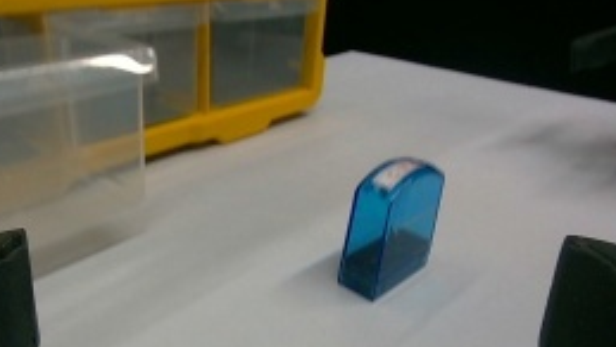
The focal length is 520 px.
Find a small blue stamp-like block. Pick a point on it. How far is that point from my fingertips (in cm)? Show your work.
Where the fingertips would meet: at (284, 267), depth ≈ 11.4 cm
Small blue stamp-like block: at (396, 203), depth ≈ 22.3 cm
Ahead = object depth − fingertip depth = 22.3 − 11.4 = 10.9 cm
Right of the fingertips ≈ 5.8 cm
Down from the fingertips ≈ -2.1 cm
Total distance = √(ahead² + right² + down²) = √(10.9² + 5.8² + (-2.1)²) = 12.5 cm
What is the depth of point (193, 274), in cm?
26.0
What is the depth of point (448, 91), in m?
0.569
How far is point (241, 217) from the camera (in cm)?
31.1
